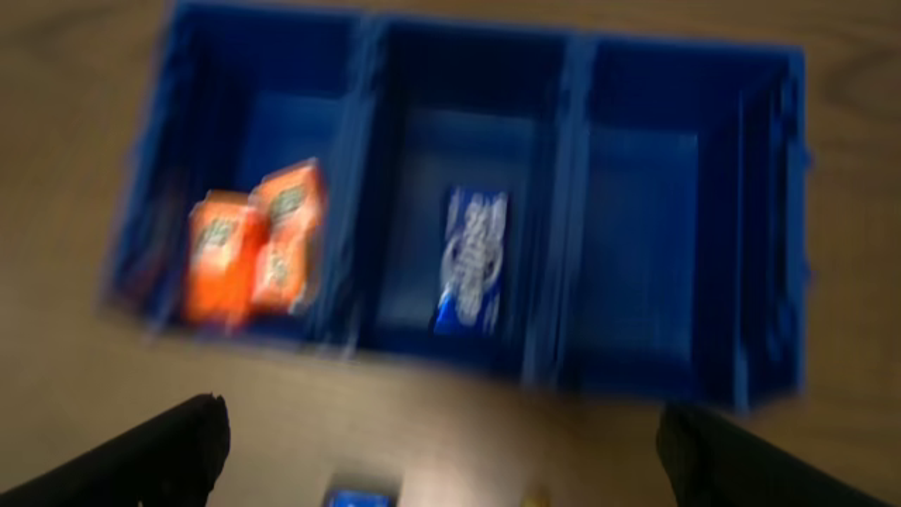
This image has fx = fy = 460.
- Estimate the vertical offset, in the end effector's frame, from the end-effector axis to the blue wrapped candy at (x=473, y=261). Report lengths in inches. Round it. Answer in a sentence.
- Move 2 inches down.
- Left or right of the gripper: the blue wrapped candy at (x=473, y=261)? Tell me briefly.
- Looks like right.
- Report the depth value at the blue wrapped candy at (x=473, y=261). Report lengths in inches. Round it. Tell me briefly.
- Roughly 10 inches.
